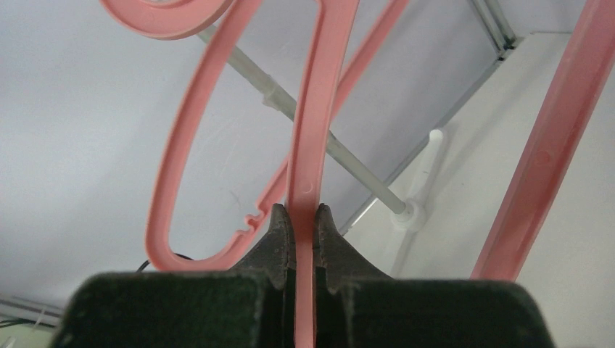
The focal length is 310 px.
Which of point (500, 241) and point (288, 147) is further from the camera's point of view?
point (288, 147)

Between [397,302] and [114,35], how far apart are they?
57.9cm

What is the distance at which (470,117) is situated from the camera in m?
0.592

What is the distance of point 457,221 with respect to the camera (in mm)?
496

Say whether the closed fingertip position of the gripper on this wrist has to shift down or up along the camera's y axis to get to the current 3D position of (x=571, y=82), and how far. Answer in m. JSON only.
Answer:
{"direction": "up", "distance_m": 0.050}

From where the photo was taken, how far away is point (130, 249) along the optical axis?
62.6 centimetres

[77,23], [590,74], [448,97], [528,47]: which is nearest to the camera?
[590,74]

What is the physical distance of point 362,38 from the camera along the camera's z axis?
1.941ft

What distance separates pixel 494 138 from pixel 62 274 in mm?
844

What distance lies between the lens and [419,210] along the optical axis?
53.6 centimetres

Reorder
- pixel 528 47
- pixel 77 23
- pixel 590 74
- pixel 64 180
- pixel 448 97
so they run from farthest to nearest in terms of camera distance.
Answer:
1. pixel 448 97
2. pixel 528 47
3. pixel 64 180
4. pixel 77 23
5. pixel 590 74

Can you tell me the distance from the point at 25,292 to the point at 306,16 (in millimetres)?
747

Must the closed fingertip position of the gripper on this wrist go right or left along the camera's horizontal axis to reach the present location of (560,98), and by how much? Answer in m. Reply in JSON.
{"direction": "right", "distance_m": 0.092}

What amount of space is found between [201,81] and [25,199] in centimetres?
54.1

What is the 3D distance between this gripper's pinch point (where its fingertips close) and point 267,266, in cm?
7.2

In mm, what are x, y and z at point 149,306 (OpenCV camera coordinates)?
(-17, 14, 32)

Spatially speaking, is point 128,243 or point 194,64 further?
point 128,243

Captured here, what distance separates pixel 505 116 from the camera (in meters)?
0.538

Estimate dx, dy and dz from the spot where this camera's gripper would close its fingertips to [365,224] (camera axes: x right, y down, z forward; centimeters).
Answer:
(11.4, 8.5, 48.5)

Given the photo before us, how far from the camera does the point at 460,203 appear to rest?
0.509m

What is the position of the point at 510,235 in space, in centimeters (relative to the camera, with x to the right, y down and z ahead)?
(7.7, 2.3, 11.8)

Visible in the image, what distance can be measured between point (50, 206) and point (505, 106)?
823mm

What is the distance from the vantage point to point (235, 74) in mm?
550

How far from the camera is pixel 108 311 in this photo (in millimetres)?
32

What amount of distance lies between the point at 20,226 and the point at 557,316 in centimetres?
81.7

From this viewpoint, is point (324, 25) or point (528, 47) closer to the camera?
point (324, 25)

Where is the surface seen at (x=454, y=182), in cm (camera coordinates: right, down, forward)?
(25.0, 1.4, 54.0)
